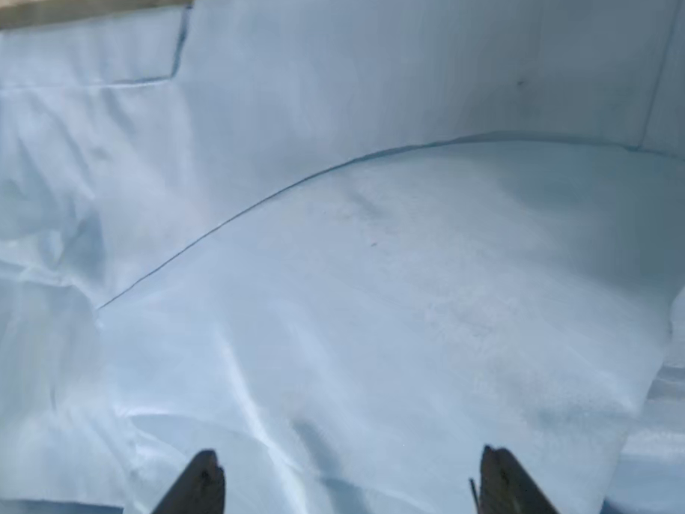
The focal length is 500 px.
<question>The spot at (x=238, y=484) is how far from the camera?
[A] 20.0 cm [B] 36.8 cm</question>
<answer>A</answer>
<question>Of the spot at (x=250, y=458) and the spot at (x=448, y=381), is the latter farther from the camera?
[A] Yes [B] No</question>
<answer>B</answer>
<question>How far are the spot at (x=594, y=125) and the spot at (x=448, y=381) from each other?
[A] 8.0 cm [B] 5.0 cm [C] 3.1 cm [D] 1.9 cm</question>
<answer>A</answer>
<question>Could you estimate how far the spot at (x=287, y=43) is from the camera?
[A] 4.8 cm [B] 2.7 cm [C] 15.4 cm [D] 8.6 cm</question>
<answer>C</answer>
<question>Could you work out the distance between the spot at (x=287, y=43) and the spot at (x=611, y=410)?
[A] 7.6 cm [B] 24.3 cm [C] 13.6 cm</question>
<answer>C</answer>
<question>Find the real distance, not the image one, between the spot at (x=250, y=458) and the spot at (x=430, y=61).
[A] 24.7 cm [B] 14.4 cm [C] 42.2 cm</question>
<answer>B</answer>
